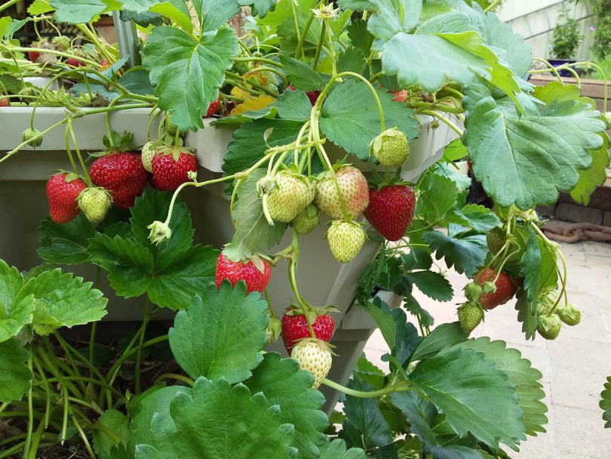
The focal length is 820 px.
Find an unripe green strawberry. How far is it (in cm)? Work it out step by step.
Pixel: (348, 192)
Edges: (316, 206), (366, 180)
Size in pixels = √((366 - 316)² + (206 - 180)²) = 56 px
Real size ≈ 3.0 cm
Depth = focal length × real size / size in pixels = 820 × 3.0 / 56 = 43.9 cm
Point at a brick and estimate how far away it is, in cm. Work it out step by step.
Pixel: (578, 214)
Edges: (556, 210), (602, 217)
Size in pixels = √((602 - 556)² + (217 - 210)²) = 47 px
Real size ≈ 12.5 cm
Depth = focal length × real size / size in pixels = 820 × 12.5 / 47 = 218.1 cm
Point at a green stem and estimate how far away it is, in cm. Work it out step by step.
Pixel: (141, 343)
Edges: (136, 394), (148, 296)
Size in pixels = √((148 - 136)² + (394 - 296)²) = 99 px
Real size ≈ 6.2 cm
Depth = focal length × real size / size in pixels = 820 × 6.2 / 99 = 51.4 cm
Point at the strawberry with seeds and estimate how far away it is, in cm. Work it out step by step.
Pixel: (64, 196)
Edges: (60, 223), (67, 173)
Size in pixels = √((67 - 60)² + (223 - 173)²) = 50 px
Real size ≈ 3.1 cm
Depth = focal length × real size / size in pixels = 820 × 3.1 / 50 = 50.8 cm
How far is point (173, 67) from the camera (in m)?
0.432
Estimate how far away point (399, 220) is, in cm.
46.9
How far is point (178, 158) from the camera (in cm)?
48.2
